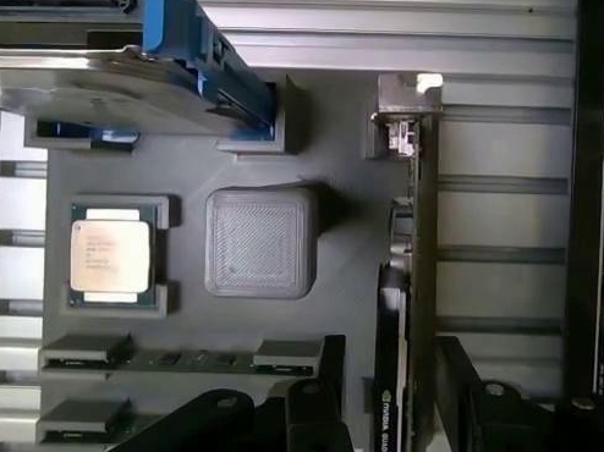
If the square silver processor chip at [109, 262] and the grey block at [262, 241] exchange spots in this image, where does the square silver processor chip at [109, 262] sit relative to the grey block at [262, 241], right or left?
Answer: right
A laser rangefinder at the camera fires one pulse that strikes both the grey block at [262, 241] and the square silver processor chip at [109, 262]. Does the reflection off the grey block at [262, 241] come back later?
Answer: no
Which piece, left or right, would the square silver processor chip at [109, 262] land in if the picture were sliced top to bottom at a point between the grey block at [262, 241] and the square silver processor chip at [109, 262]?
Answer: left
If they were matching objects, which would take up fewer pixels in this wrist-camera shot, the fixture or the grey block at [262, 241]?
Answer: the fixture
Suppose the photo is turned upside down. Does the grey block at [262, 241] end up nearer the bottom than the fixture?
Answer: no
